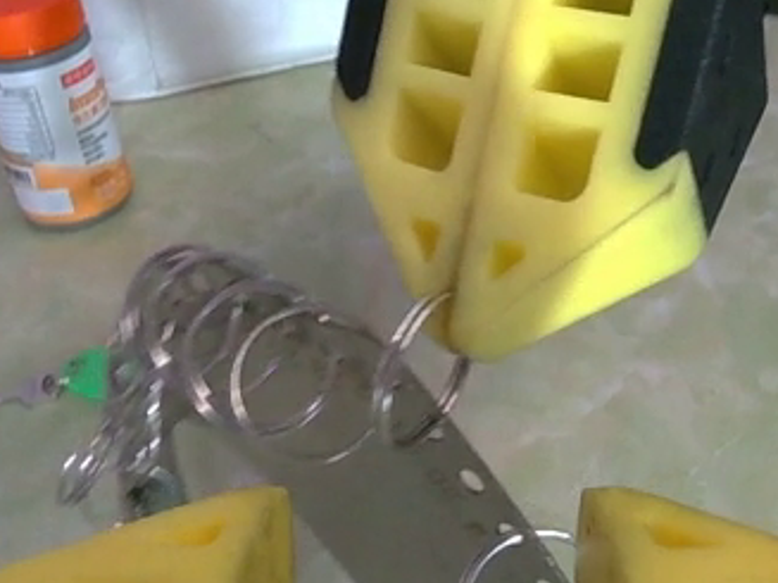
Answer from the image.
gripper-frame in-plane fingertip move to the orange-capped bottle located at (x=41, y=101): left by 17 centimetres, down by 9 centimetres
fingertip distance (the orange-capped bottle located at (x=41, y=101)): 35 centimetres
